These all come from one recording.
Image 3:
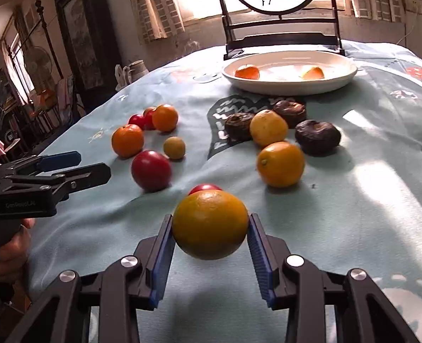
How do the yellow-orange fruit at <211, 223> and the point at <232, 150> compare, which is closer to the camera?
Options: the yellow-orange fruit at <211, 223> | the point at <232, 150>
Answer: the yellow-orange fruit at <211, 223>
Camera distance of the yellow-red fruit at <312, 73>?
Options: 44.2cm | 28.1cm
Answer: 28.1cm
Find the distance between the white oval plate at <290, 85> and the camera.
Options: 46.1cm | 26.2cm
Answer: 26.2cm
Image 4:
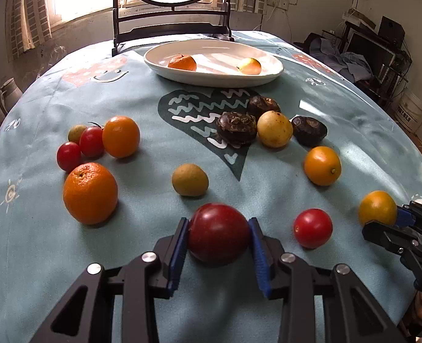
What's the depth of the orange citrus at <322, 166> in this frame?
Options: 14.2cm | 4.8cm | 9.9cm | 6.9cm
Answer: 14.2cm
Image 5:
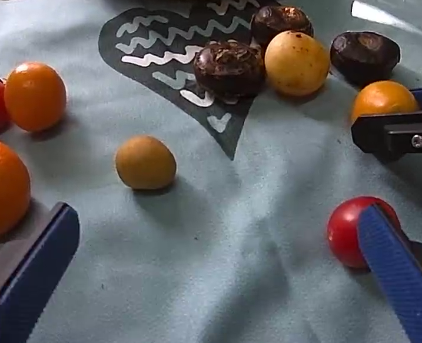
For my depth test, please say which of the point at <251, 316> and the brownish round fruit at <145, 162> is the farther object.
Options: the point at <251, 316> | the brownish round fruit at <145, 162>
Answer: the brownish round fruit at <145, 162>
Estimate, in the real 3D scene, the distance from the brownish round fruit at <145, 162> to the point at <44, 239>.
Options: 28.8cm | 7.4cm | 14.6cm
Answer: 7.4cm
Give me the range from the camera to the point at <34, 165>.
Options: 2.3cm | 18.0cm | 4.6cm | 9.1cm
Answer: 18.0cm
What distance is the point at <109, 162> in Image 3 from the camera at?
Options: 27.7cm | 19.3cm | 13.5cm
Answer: 27.7cm
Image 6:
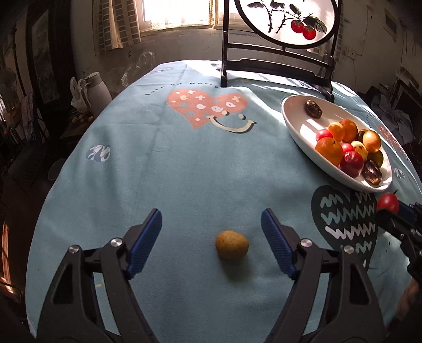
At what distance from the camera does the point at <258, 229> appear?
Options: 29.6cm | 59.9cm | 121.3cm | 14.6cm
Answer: 14.6cm
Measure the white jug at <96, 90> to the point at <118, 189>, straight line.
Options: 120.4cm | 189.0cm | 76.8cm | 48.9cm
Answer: 76.8cm
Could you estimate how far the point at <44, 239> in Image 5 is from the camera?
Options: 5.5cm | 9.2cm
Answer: 9.2cm
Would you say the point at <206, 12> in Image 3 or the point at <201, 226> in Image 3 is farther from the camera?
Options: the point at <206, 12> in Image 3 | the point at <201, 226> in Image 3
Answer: the point at <206, 12> in Image 3
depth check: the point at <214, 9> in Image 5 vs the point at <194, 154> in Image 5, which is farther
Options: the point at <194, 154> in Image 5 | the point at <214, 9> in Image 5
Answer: the point at <214, 9> in Image 5
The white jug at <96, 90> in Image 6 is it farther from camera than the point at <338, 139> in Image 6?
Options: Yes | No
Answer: Yes
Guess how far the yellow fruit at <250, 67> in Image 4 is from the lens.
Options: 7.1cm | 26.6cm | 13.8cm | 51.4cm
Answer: 26.6cm
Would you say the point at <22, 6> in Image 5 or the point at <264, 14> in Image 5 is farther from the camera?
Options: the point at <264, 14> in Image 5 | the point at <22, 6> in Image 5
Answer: the point at <22, 6> in Image 5
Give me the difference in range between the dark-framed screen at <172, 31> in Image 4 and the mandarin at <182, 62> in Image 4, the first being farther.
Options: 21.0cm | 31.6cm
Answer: 21.0cm
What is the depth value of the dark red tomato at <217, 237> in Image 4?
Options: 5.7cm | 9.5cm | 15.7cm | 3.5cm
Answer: 9.5cm
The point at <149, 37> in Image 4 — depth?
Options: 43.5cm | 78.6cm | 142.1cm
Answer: 43.5cm
